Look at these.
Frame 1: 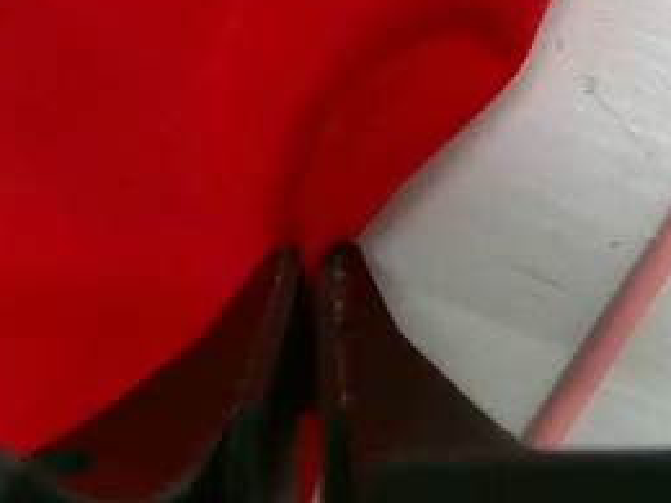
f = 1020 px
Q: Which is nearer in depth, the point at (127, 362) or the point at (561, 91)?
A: point at (561, 91)
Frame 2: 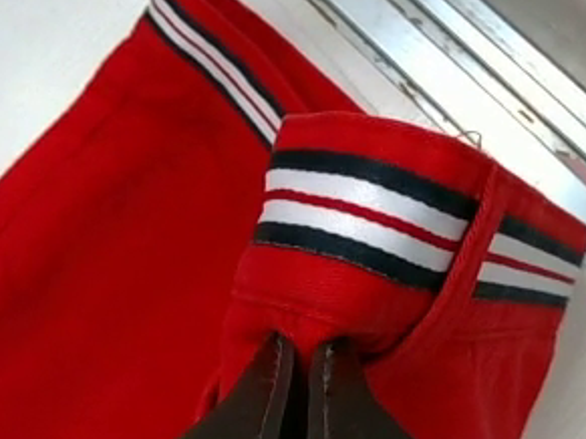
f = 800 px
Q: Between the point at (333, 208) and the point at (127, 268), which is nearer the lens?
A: point at (333, 208)
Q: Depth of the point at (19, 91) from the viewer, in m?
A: 0.422
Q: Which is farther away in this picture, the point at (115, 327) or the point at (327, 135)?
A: point at (115, 327)
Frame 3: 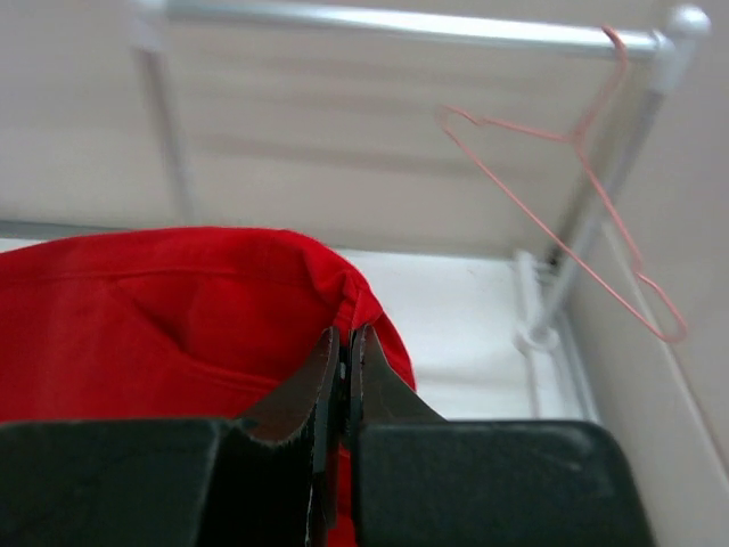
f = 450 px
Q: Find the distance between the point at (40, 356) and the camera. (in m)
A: 0.186
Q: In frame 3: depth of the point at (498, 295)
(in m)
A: 0.771
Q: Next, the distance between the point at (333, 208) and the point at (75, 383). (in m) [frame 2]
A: 0.269
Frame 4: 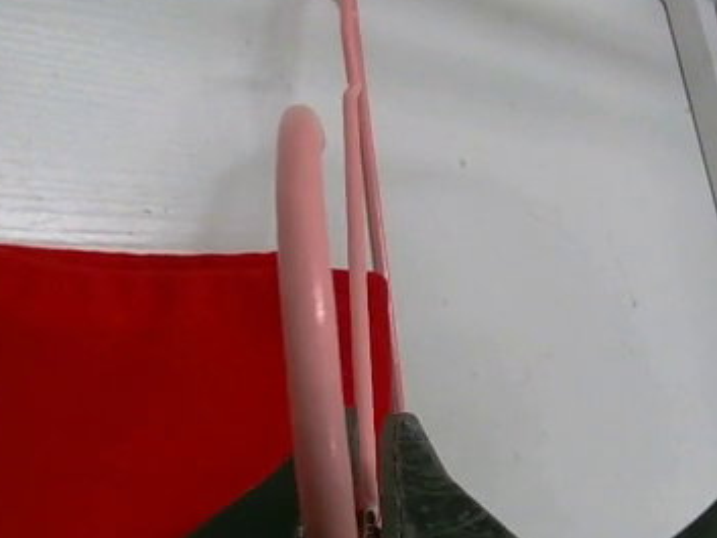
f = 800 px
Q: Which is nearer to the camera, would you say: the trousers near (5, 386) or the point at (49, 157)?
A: trousers near (5, 386)
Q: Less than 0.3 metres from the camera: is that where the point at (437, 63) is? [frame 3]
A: no
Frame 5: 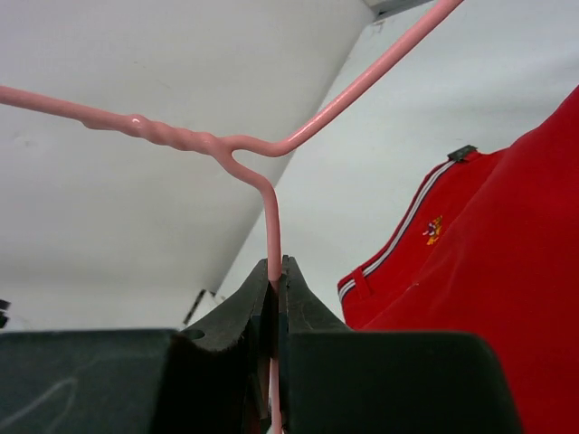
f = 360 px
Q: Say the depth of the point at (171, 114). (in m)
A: 0.677
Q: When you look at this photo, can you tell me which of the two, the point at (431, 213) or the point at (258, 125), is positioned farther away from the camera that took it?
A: point at (258, 125)
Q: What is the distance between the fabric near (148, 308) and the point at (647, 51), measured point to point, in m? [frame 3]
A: 0.432
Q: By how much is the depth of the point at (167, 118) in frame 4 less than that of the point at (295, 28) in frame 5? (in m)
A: 0.483
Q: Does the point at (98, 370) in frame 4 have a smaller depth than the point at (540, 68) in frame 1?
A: no
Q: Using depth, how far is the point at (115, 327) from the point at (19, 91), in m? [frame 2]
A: 0.138
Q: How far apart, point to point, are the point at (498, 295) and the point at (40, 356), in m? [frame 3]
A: 0.688
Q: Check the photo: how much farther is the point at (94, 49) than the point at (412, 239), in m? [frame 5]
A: 0.182
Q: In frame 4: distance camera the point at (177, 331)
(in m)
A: 0.204
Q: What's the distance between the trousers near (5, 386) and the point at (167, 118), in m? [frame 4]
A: 0.097
